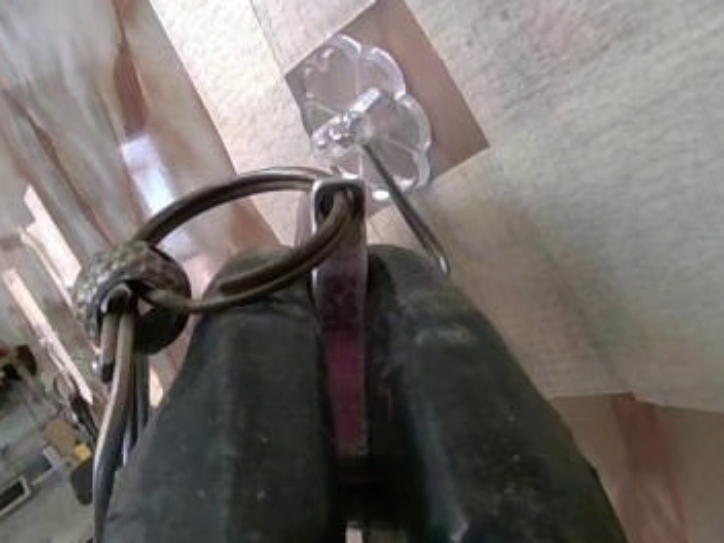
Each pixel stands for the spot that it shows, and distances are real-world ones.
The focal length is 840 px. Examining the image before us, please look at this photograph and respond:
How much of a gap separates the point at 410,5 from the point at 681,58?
3.2 centimetres

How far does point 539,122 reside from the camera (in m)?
0.084

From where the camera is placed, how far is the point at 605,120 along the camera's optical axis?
7.8 cm

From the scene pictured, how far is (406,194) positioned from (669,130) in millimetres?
39

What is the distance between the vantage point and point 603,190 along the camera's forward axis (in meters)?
0.082

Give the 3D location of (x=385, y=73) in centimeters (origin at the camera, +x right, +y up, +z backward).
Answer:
(0.3, 2.4, -10.0)

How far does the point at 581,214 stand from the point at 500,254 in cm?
1.4

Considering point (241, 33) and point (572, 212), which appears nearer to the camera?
point (572, 212)

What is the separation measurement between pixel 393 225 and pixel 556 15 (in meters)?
0.041

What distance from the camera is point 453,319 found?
0.317 ft

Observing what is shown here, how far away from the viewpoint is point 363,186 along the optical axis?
0.111 meters

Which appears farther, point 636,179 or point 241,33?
point 241,33

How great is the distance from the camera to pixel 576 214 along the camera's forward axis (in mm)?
86

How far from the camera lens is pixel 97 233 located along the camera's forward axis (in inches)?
11.38

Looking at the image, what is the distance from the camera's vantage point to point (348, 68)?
0.105m

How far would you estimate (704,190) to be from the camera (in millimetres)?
73

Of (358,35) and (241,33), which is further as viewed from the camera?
(241,33)

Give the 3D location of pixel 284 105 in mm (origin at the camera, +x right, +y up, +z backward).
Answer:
(-12, 24, -123)

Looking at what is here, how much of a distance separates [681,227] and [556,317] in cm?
2.3

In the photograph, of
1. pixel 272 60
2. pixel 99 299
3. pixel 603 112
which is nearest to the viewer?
pixel 603 112

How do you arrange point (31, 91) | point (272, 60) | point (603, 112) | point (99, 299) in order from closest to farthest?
1. point (603, 112)
2. point (99, 299)
3. point (272, 60)
4. point (31, 91)

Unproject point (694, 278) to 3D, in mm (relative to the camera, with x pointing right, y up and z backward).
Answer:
(30, -1, -78)
